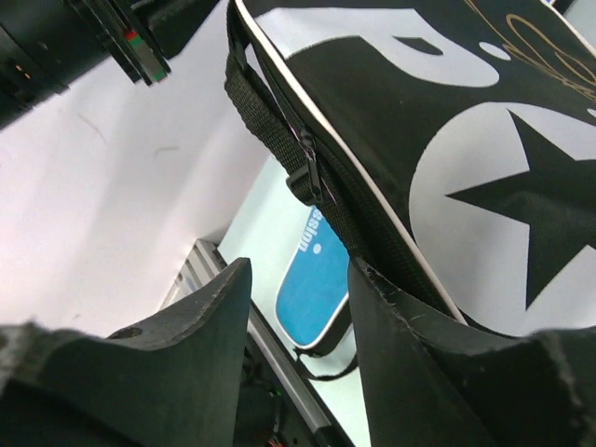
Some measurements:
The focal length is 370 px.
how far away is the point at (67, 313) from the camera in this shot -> about 22.2 in
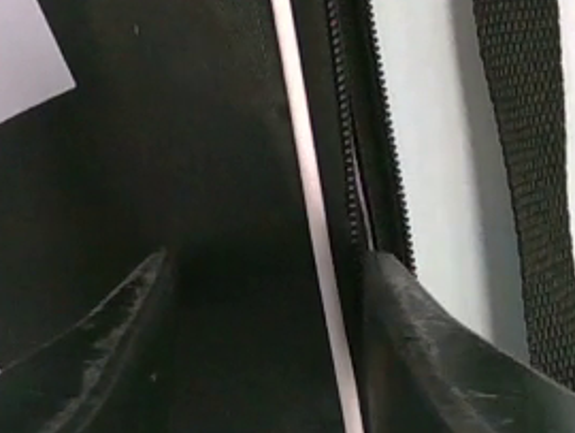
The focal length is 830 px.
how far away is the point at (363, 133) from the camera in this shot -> about 5.8 in
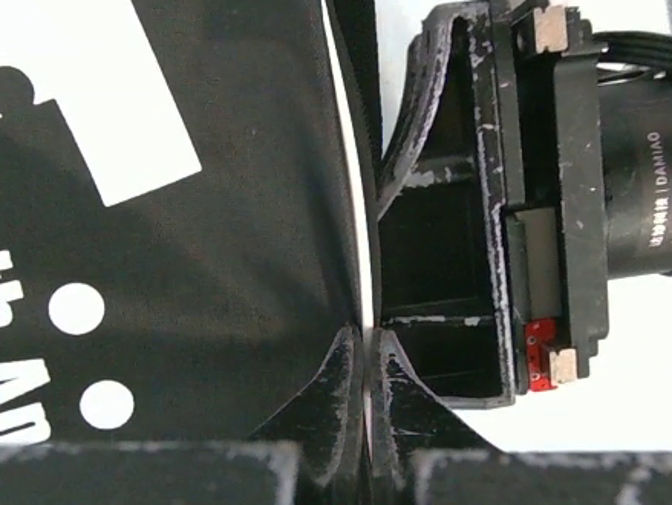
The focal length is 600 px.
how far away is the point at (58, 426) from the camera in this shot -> about 6.2 in
